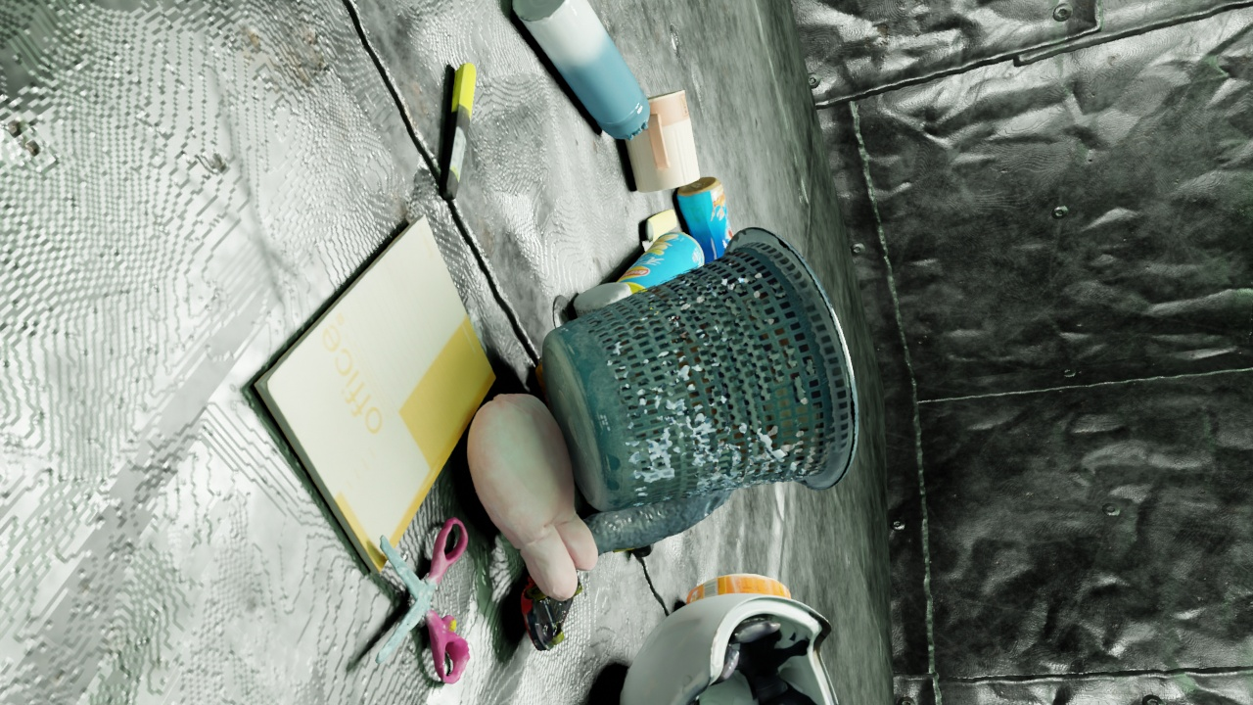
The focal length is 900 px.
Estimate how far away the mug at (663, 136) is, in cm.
106.5
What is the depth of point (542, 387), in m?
0.80
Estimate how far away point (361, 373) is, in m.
0.58
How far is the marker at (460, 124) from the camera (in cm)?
70.4
